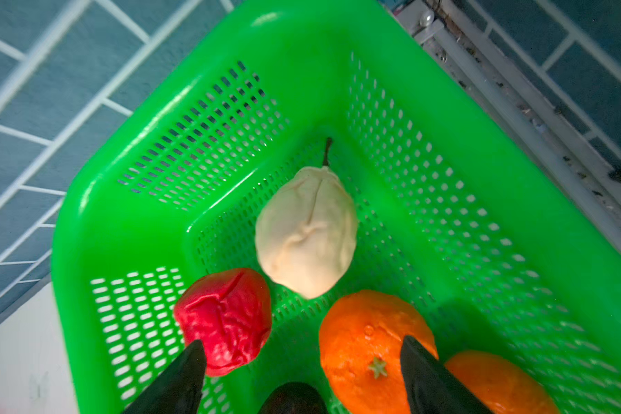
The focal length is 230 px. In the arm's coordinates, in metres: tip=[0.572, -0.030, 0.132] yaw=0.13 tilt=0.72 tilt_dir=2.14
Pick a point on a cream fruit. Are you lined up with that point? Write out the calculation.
Cream fruit: pixel (306, 233)
Spot straight below the gripper: (329, 314)
Gap right in the image: about -0.006 m
Gap up in the image: about 0.046 m
Image right, in the arm's axes = (cos(yaw), sin(yaw)) = (cos(0.13), sin(0.13)) = (0.992, 0.130)
Image up, in the arm's axes = (-sin(yaw), cos(yaw)) = (-0.130, 0.992)
Move = gap right * image right + gap up * image up = -0.006 * (0.992, 0.130) + 0.046 * (-0.130, 0.992) = (-0.012, 0.045) m
New position = tip + move = (0.572, -0.030) + (-0.012, 0.045) = (0.560, 0.015) m
Length of the move = sqrt((-0.012)^2 + 0.045^2) = 0.047 m
Lined up (within 0.02 m)? 0.047 >= 0.02, so no
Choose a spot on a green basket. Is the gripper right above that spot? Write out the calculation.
Green basket: pixel (112, 200)
Spot straight below the gripper: (329, 314)
Gap right in the image: about -0.163 m
Gap up in the image: about 0.075 m
Image right, in the arm's axes = (cos(yaw), sin(yaw)) = (cos(0.13), sin(0.13)) = (0.992, 0.130)
Image up, in the arm's axes = (-sin(yaw), cos(yaw)) = (-0.130, 0.992)
Move = gap right * image right + gap up * image up = -0.163 * (0.992, 0.130) + 0.075 * (-0.130, 0.992) = (-0.171, 0.053) m
New position = tip + move = (0.572, -0.030) + (-0.171, 0.053) = (0.401, 0.023) m
Length of the move = sqrt((-0.171)^2 + 0.053^2) = 0.179 m
Lined up (within 0.02 m)? 0.179 >= 0.02, so no
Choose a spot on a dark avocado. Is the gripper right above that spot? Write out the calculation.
Dark avocado: pixel (292, 397)
Spot straight below the gripper: (329, 314)
Gap right in the image: about -0.029 m
Gap up in the image: about -0.055 m
Image right, in the arm's axes = (cos(yaw), sin(yaw)) = (cos(0.13), sin(0.13)) = (0.992, 0.130)
Image up, in the arm's axes = (-sin(yaw), cos(yaw)) = (-0.130, 0.992)
Move = gap right * image right + gap up * image up = -0.029 * (0.992, 0.130) + (-0.055) * (-0.130, 0.992) = (-0.022, -0.058) m
New position = tip + move = (0.572, -0.030) + (-0.022, -0.058) = (0.550, -0.088) m
Length of the move = sqrt((-0.022)^2 + (-0.058)^2) = 0.062 m
Lined up (within 0.02 m)? 0.062 >= 0.02, so no
